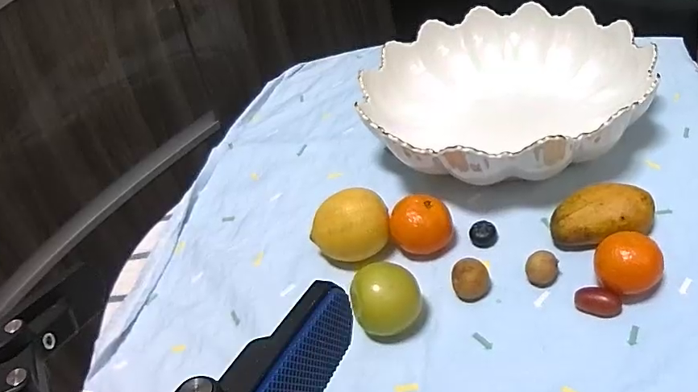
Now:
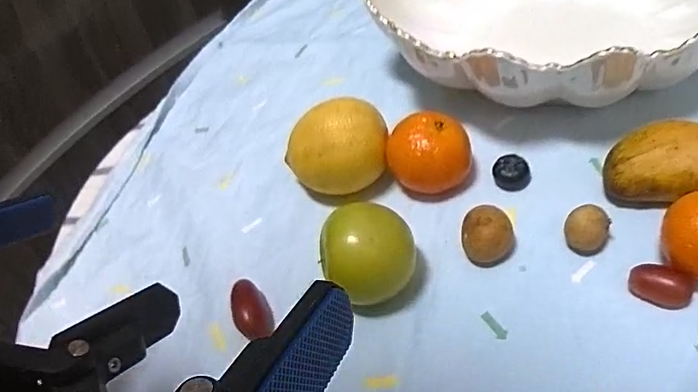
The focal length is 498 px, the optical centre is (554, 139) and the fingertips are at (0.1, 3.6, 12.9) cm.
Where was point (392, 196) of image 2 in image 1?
[397, 258]
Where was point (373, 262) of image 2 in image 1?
[393, 303]
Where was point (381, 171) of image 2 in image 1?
[386, 241]
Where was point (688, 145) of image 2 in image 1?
[610, 201]
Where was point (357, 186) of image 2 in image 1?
[370, 253]
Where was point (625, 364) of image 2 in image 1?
[578, 357]
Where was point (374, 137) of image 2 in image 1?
[380, 216]
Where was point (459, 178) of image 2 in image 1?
[445, 241]
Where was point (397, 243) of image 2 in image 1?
[409, 289]
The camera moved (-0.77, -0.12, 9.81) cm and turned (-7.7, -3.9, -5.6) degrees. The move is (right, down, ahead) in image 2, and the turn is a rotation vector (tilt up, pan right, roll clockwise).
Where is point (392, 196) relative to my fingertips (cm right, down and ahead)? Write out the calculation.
In image 1: (397, 258)
Lens distortion: too large to triangulate
Depth by eye ≈ 27.3 cm
Right of the camera ≈ -9.3 cm
Down from the camera ≈ 3.2 cm
Offset = (right, down, depth) − fingertips = (-9.3, 3.2, 27.3) − (0.1, 3.6, 12.9) = (-9.4, -0.4, 14.4) cm
Would closing now pinch that exact spot? no
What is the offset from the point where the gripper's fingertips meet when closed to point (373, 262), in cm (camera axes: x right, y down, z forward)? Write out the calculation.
In image 1: (393, 303)
Lens distortion: too large to triangulate
Depth by eye ≈ 19.9 cm
Right of the camera ≈ -7.8 cm
Down from the camera ≈ 5.3 cm
Offset = (right, down, depth) − fingertips = (-7.8, 5.3, 19.9) − (0.1, 3.6, 12.9) = (-7.9, 1.7, 7.0) cm
Would closing now pinch that exact spot? no
